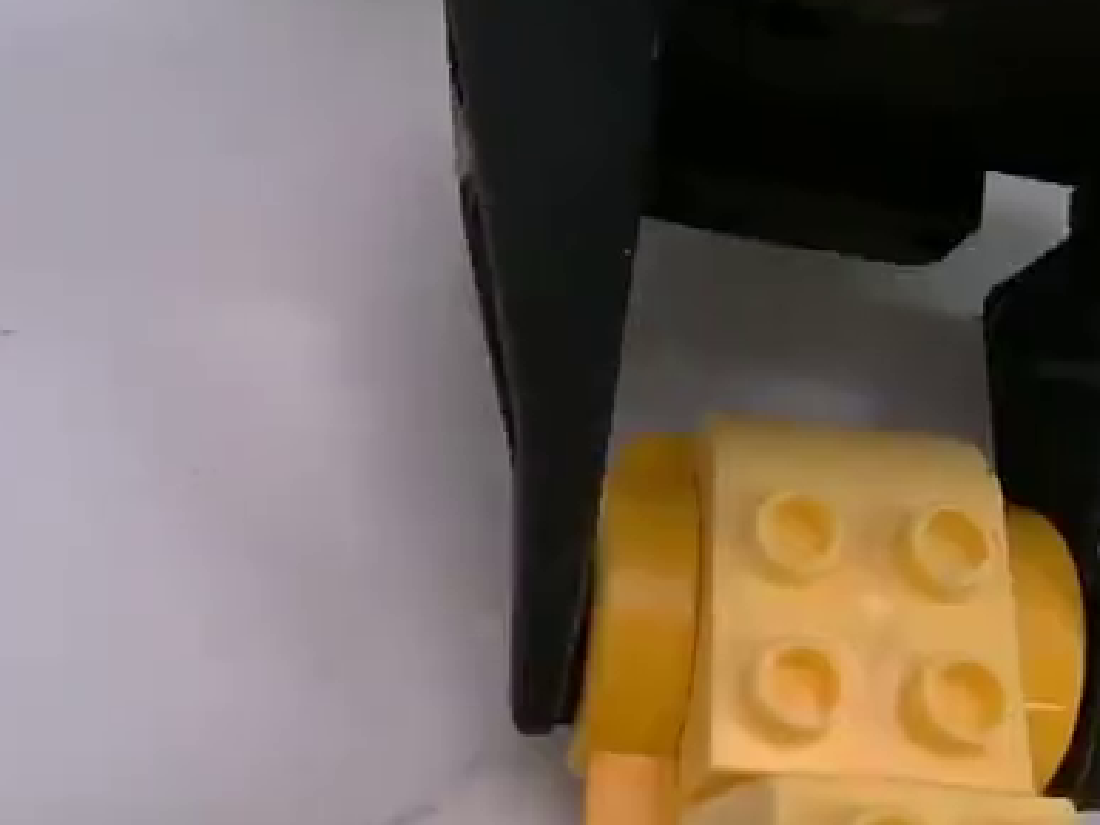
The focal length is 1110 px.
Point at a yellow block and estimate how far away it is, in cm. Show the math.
Pixel: (856, 635)
Edge pixels: (702, 608), (1014, 606)
Size in the image = sqrt((1014 - 702)^2 + (608 - 606)^2) = 312 px
Actual size: about 3.3 cm
Depth = focal length * actual size / size in the image = 1110 * 3.3 / 312 = 11.7 cm
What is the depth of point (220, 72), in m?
0.185
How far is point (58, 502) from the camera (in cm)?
14.8
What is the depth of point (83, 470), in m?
0.151
